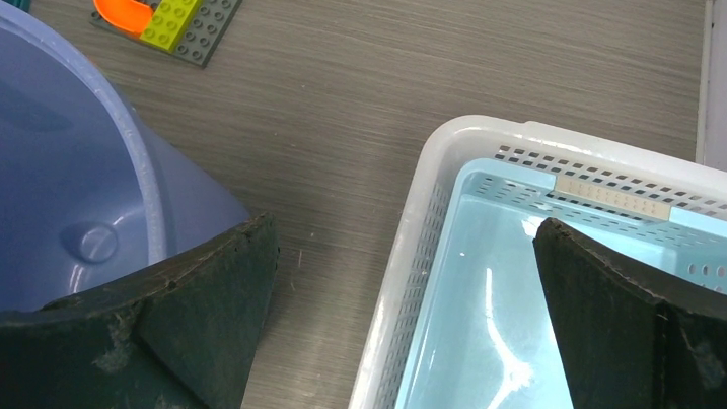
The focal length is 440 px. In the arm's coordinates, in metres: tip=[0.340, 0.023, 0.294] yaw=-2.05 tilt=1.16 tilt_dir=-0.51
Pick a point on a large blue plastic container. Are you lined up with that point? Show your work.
Large blue plastic container: at (104, 203)
Where the gripper would land if lowered straight down: (392, 261)
Error right in the picture ≈ -0.260 m
Error up in the picture ≈ 0.061 m
Picture right, in the arm's axes = (cos(yaw), sin(yaw)) = (cos(-2.05), sin(-2.05)) = (-0.461, -0.887)
Picture up, in the arm's axes = (-sin(yaw), cos(yaw)) = (0.887, -0.461)
Move = error right * picture right + error up * picture up = -0.260 * (-0.461, -0.887) + 0.061 * (0.887, -0.461) = (0.174, 0.202) m
New position = tip + move = (0.340, 0.023) + (0.174, 0.202) = (0.514, 0.225) m
Distance to move = sqrt(0.174^2 + 0.202^2) = 0.267 m
Lined up (within 0.02 m)? 0.267 >= 0.02, so no
